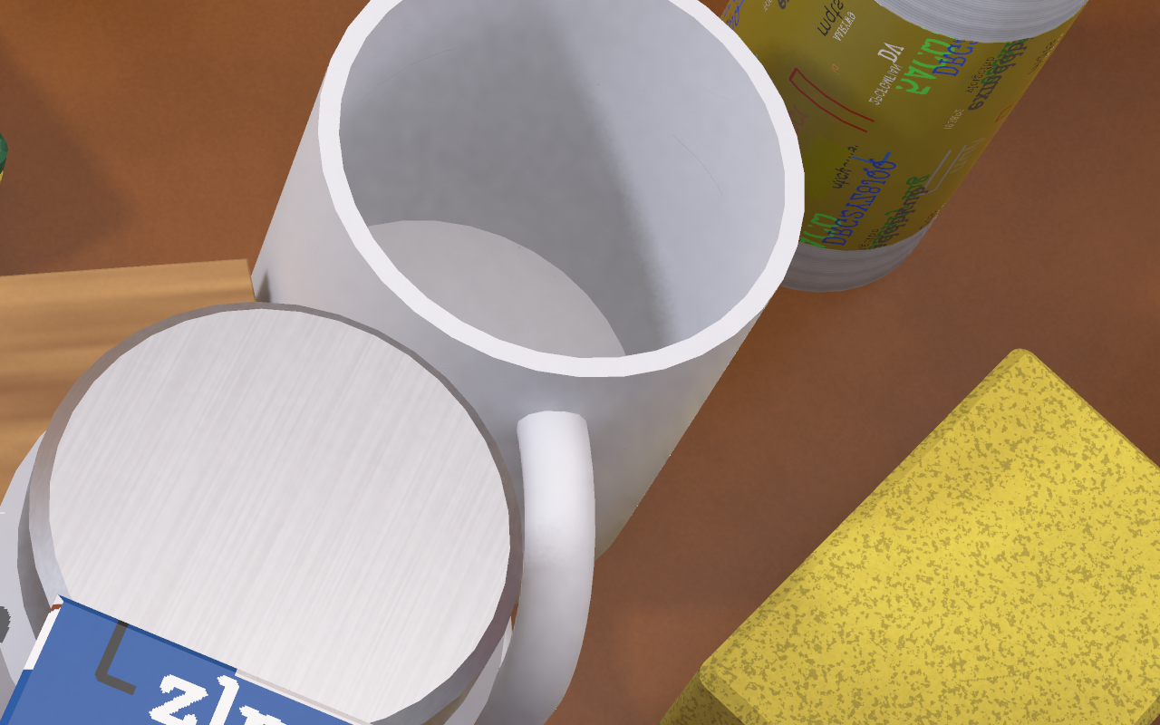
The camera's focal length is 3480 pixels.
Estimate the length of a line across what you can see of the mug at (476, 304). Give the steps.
Actual span ≈ 6.9 cm
Opposite edges: (279, 200), (693, 418)
Span in the image = √((693 - 279)² + (418 - 200)²) = 468 px
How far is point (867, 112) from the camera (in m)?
0.549
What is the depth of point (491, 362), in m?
0.481
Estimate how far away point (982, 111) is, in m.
0.551
